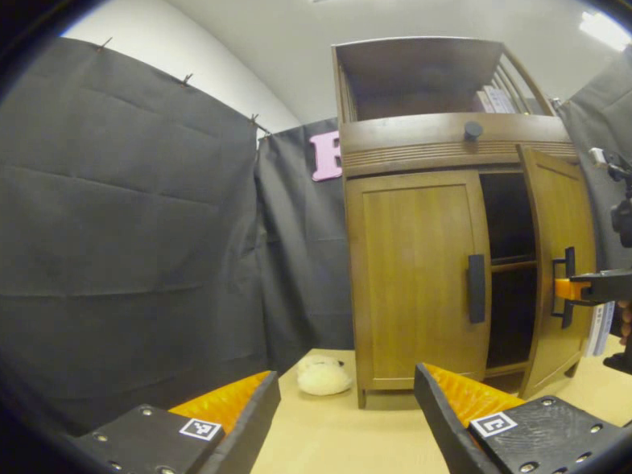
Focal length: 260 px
the spot at (x=473, y=385) observed depth - 102 millimeters
sensor-to-spot at (x=257, y=157) distance - 1906 millimeters
depth of the spot at (x=143, y=311) - 918 millimeters
distance from camera to the spot at (x=400, y=195) - 551 millimeters
viewer distance to the spot at (x=194, y=212) - 1310 millimeters
distance from the spot at (x=197, y=192) to the spot at (x=143, y=311) - 793 millimeters
